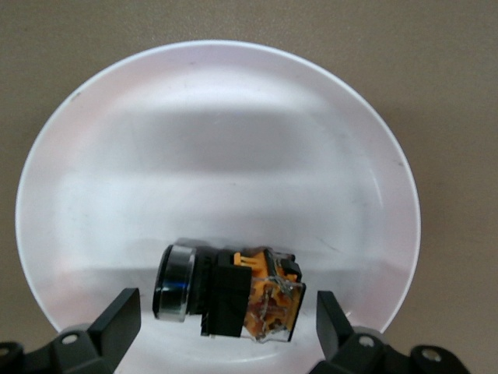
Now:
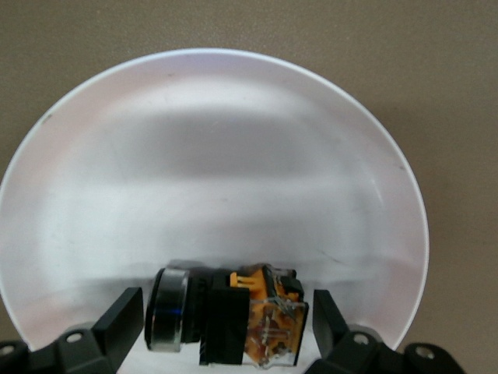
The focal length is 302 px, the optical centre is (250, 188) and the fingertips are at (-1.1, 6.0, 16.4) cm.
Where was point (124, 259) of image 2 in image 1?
[135, 234]
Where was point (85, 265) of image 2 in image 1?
[97, 237]
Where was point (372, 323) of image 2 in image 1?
[362, 311]
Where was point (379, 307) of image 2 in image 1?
[369, 295]
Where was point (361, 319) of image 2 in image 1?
[352, 307]
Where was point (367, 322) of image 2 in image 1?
[358, 310]
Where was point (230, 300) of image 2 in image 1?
[234, 277]
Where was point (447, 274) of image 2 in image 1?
[435, 269]
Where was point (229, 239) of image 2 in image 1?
[234, 223]
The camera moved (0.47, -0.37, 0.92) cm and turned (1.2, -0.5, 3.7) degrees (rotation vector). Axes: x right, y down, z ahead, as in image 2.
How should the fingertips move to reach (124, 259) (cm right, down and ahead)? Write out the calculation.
In image 1: (135, 234)
Lens distortion: small
Without the rotation = (135, 234) rotated by (-1.2, 0.5, -3.7) degrees = (141, 248)
Shift in x = 141 − 124 = 17 px
Pixels from centre = 141 − 250 = -109 px
Depth = (focal length × move right − pixels from centre × move ahead) / shift = (302 × 0.47 − (-109) × 0.92) / 17 = (141.94 − (-100.28)) / 17 = 242.22 / 17 = 14.2 cm
Right of the camera = (x − centre x) × depth / focal length = (124 − 250) × 14.2 / 302 = -5.9 cm
Down from the camera = (y − centre y) × depth / focal length = (259 − 188) × 14.2 / 302 = 3.3 cm
From the fingertips = (right, down, depth) − fingertips = (-5.9, 3.3, 14.2) − (-1.1, 6.0, 16.4) = (-4.8, -2.7, -2.2) cm
Between the fingers? no
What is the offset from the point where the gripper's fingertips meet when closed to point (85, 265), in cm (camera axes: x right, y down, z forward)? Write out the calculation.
In image 1: (97, 237)
Lens distortion: small
Without the rotation = (97, 237) rotated by (-1.2, 0.5, -3.7) degrees = (103, 253)
Shift in x = 103 − 85 = 18 px
Pixels from centre = 103 − 250 = -147 px
Depth = (focal length × move right − pixels from centre × move ahead) / shift = (302 × 0.47 − (-147) × 0.92) / 18 = (141.94 − (-135.24)) / 18 = 277.18 / 18 = 15.4 cm
Right of the camera = (x − centre x) × depth / focal length = (85 − 250) × 15.4 / 302 = -8.4 cm
Down from the camera = (y − centre y) × depth / focal length = (265 − 188) × 15.4 / 302 = 3.9 cm
From the fingertips = (right, down, depth) − fingertips = (-8.4, 3.9, 15.4) − (-1.1, 6.0, 16.4) = (-7.3, -2.1, -1.0) cm
Between the fingers? no
